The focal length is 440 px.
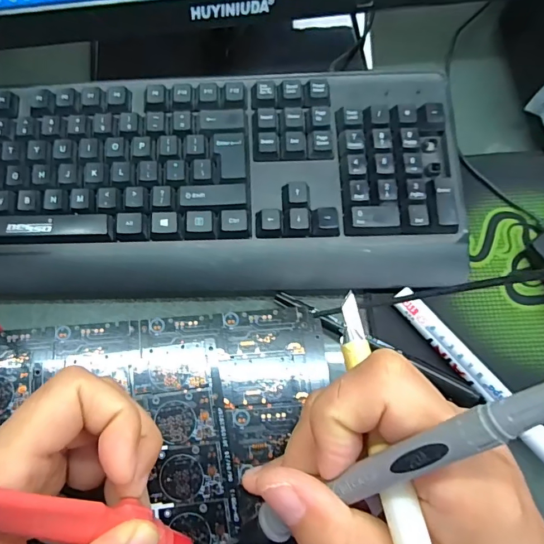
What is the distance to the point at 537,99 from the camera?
1.235ft

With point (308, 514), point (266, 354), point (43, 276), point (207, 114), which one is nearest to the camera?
point (308, 514)

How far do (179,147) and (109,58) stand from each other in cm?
16.4

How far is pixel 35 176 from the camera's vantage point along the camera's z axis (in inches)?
11.72

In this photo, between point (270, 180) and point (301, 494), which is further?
point (270, 180)

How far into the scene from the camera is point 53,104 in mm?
314

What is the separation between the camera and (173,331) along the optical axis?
0.213m

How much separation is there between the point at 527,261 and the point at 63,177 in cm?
33.5

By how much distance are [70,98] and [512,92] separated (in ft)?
1.139

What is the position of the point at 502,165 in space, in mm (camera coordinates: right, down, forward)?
(169, -78, 379)

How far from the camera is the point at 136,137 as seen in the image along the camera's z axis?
1.031 ft

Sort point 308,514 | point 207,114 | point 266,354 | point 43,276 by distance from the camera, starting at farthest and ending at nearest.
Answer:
1. point 207,114
2. point 43,276
3. point 266,354
4. point 308,514

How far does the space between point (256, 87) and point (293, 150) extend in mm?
56

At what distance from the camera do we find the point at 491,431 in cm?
11.1

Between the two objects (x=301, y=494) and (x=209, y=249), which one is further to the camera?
(x=209, y=249)

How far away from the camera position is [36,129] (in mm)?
307

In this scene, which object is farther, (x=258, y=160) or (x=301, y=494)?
(x=258, y=160)

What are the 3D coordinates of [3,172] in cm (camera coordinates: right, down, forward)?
(-19.4, -7.2, 29.6)

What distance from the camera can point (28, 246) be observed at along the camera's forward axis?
0.286 m

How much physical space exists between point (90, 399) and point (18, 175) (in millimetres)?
230

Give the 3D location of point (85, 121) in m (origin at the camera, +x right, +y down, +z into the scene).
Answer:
(-0.138, -0.110, 0.313)

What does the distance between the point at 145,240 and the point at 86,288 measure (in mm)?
57

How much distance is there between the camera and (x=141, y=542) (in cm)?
13.0
